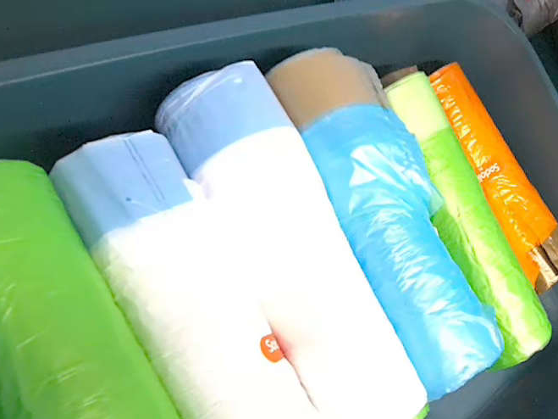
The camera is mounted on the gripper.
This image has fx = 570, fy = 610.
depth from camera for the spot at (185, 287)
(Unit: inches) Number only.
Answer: 8.0
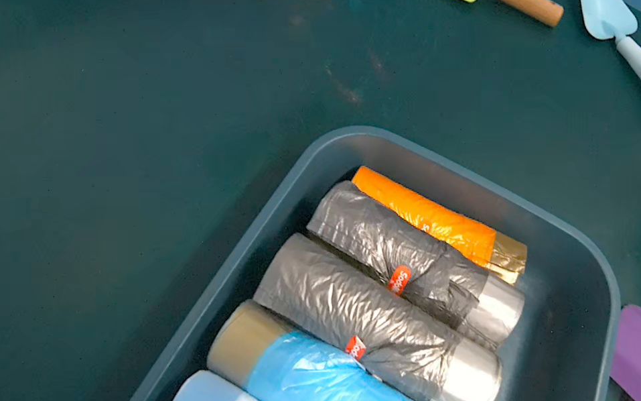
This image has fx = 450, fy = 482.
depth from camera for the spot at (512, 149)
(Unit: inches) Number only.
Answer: 16.6
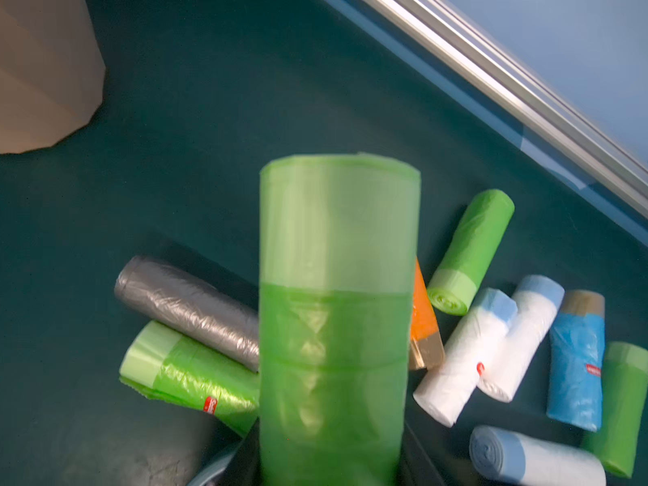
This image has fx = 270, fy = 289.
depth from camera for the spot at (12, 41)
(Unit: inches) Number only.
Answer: 6.5
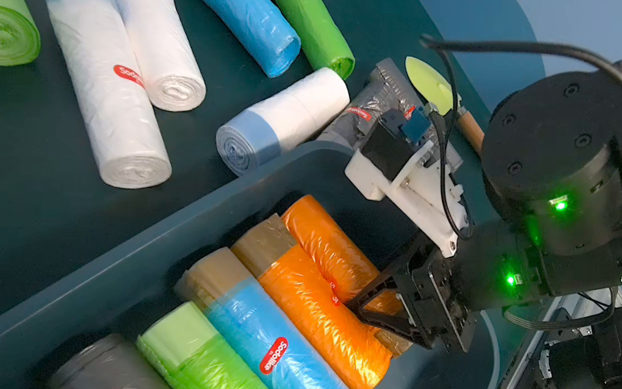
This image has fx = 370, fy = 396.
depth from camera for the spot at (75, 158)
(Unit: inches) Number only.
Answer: 12.0
